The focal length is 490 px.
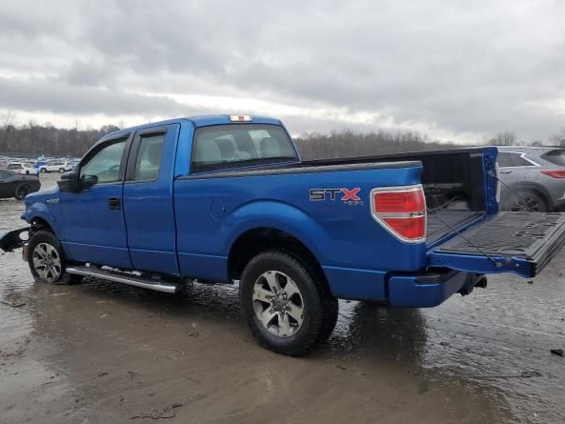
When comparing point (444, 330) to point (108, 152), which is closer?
point (444, 330)

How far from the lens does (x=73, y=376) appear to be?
3729 millimetres

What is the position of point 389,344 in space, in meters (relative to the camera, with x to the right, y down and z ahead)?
(0.94, 1.16, 4.28)

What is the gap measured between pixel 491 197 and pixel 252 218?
2547 millimetres

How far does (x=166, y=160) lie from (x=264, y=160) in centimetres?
119

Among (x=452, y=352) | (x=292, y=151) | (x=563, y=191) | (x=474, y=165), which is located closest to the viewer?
(x=452, y=352)

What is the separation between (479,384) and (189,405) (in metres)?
2.05

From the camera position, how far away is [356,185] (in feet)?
11.1

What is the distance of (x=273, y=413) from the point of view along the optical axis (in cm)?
314

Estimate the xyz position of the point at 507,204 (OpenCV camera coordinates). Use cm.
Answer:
(471, -16, 1018)

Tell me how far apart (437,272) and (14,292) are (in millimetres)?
5252

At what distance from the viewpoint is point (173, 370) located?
382 centimetres

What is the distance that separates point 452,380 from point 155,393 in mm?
2134

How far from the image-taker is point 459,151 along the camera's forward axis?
15.8 ft

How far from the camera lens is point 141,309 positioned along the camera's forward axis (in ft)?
17.9

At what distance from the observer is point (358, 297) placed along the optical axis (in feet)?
11.6

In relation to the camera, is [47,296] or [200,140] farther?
[47,296]

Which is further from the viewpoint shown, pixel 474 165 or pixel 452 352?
pixel 474 165

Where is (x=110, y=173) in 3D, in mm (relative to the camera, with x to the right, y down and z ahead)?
(-1926, -426, 5483)

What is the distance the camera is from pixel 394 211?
3.25 meters

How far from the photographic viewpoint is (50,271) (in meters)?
6.48

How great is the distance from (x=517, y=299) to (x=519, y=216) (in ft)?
4.14

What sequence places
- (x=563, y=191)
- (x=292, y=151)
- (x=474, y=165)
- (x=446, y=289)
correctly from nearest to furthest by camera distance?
(x=446, y=289) < (x=474, y=165) < (x=292, y=151) < (x=563, y=191)
